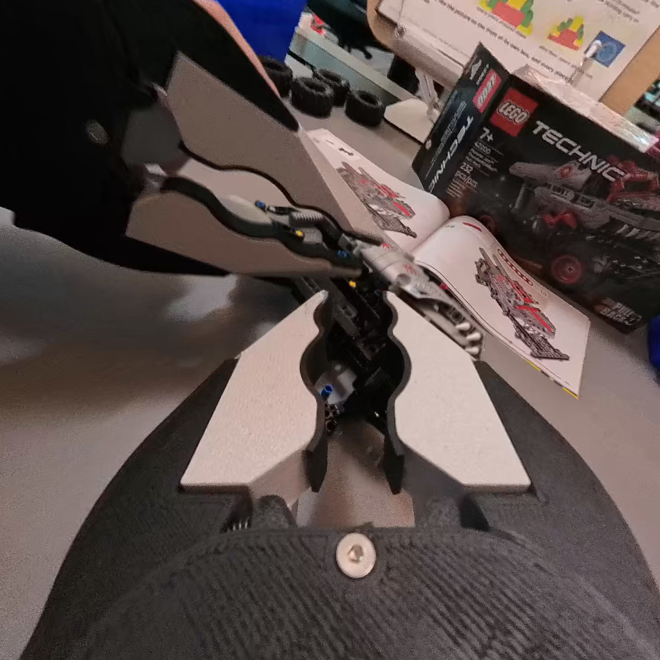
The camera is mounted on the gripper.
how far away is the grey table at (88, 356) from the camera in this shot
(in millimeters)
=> I'd estimate 185 millimeters.
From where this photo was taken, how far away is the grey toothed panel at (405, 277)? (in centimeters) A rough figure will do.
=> That's 18 centimeters.
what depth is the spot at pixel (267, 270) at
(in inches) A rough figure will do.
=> About 6 inches.
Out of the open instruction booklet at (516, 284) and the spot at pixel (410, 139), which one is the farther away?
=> the spot at pixel (410, 139)
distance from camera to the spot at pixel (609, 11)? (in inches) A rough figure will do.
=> I'd estimate 13 inches.
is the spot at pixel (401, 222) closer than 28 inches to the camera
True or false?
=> true
